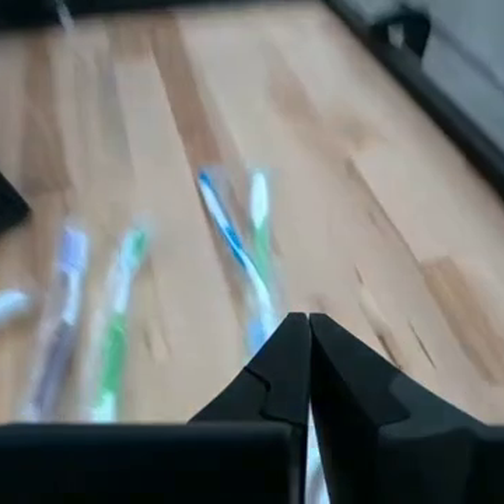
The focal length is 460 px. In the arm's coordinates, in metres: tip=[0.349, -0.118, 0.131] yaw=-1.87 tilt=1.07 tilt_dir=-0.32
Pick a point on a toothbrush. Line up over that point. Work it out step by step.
Toothbrush: pixel (132, 251)
Spot straight below the gripper: (274, 485)
Offset right in the picture ≈ -0.093 m
Offset up in the picture ≈ 0.139 m
Picture right, in the arm's axes = (cos(yaw), sin(yaw)) = (cos(-1.87), sin(-1.87)) = (-0.295, -0.956)
Picture up, in the arm's axes = (-sin(yaw), cos(yaw)) = (0.956, -0.295)
Move = offset right × picture right + offset up × picture up = -0.093 × (-0.295, -0.956) + 0.139 × (0.956, -0.295) = (0.160, 0.048) m
Target = tip + move = (0.349, -0.118) + (0.160, 0.048) = (0.509, -0.070) m
Length of the move = √(0.160² + 0.048²) = 0.167 m
Lined up already (within 0.02 m)? 0.167 ≥ 0.02, so no
